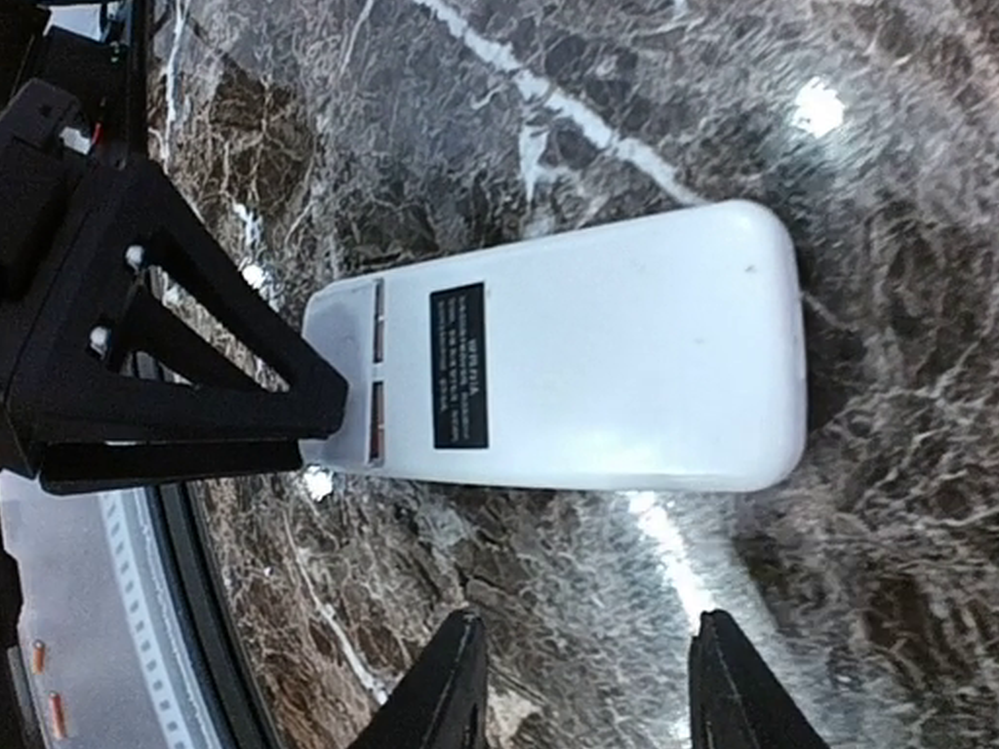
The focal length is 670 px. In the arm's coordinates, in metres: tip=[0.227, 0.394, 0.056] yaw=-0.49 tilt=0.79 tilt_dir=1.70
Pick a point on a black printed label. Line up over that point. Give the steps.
Black printed label: pixel (457, 311)
Where the gripper would land: (698, 579)
Offset right in the image: about -0.051 m
Offset up in the image: about 0.059 m
Image right, in the arm's axes = (cos(yaw), sin(yaw)) = (cos(-0.49), sin(-0.49)) = (0.882, -0.471)
Image up, in the arm's axes = (-sin(yaw), cos(yaw)) = (0.471, 0.882)
Move = offset right * image right + offset up * image up = -0.051 * (0.882, -0.471) + 0.059 * (0.471, 0.882) = (-0.017, 0.076) m
New position = tip + move = (0.227, 0.394) + (-0.017, 0.076) = (0.210, 0.470) m
Distance to move = sqrt((-0.017)^2 + 0.076^2) = 0.078 m
Lined up before moving (within 0.02 m)? 0.078 >= 0.02, so no
